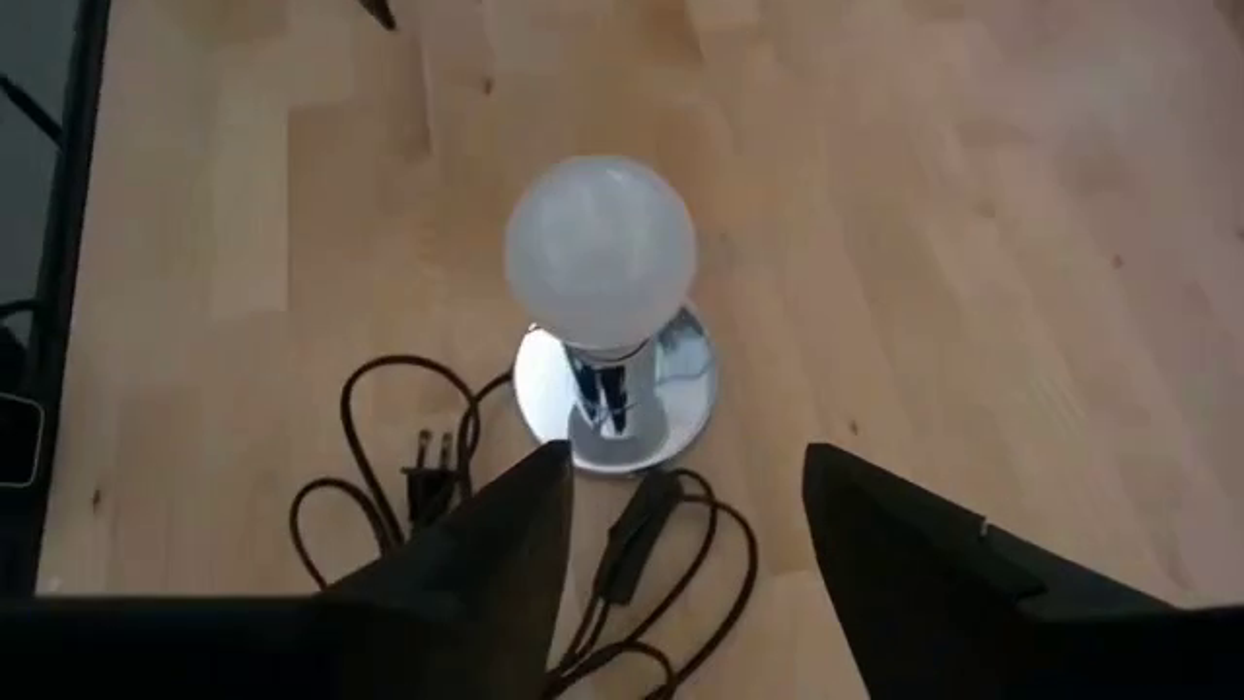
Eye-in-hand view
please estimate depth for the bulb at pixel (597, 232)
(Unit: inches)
6.9 inches.
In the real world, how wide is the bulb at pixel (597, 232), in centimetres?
About 5.6 centimetres across.
